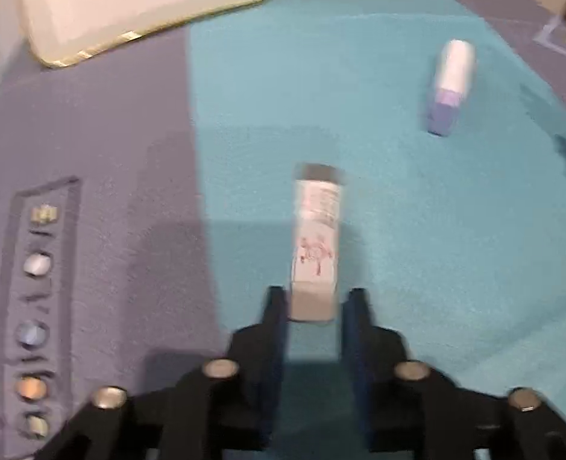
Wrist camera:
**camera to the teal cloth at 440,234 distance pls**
14.6 centimetres.

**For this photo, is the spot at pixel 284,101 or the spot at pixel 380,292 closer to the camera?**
The spot at pixel 380,292.

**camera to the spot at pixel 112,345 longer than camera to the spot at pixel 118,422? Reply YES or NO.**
YES.

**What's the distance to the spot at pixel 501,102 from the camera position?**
19.6 centimetres.

